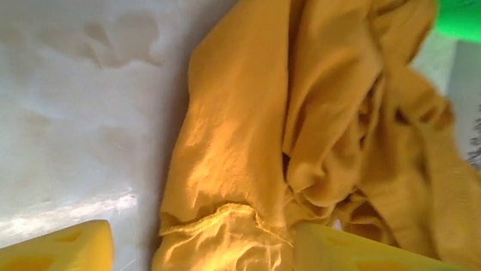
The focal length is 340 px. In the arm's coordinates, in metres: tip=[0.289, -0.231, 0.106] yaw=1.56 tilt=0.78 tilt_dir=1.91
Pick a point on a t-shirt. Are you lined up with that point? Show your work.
T-shirt: pixel (301, 95)
Spot straight below the gripper: (72, 158)
Error right in the picture ≈ 0.139 m
Error up in the picture ≈ 0.019 m
Picture right, in the arm's axes = (cos(yaw), sin(yaw)) = (cos(1.56), sin(1.56)) = (0.011, 1.000)
Picture up, in the arm's axes = (-sin(yaw), cos(yaw)) = (-1.000, 0.011)
Move = error right × picture right + error up × picture up = 0.139 × (0.011, 1.000) + 0.019 × (-1.000, 0.011) = (-0.017, 0.139) m
Target = tip + move = (0.289, -0.231) + (-0.017, 0.139) = (0.272, -0.092) m
Distance to move = √((-0.017)² + 0.139²) = 0.140 m
Lined up (within 0.02 m)? 0.140 ≥ 0.02, so no
